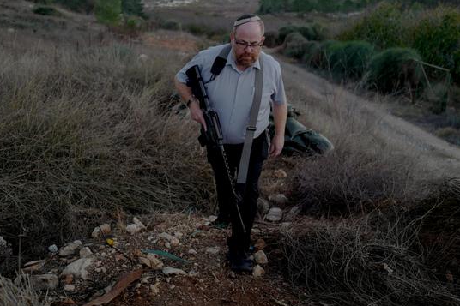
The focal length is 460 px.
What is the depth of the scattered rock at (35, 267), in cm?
303.3
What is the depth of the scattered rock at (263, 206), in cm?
464.8
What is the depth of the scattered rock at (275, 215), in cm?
448.6
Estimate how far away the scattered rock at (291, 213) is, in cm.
453.7
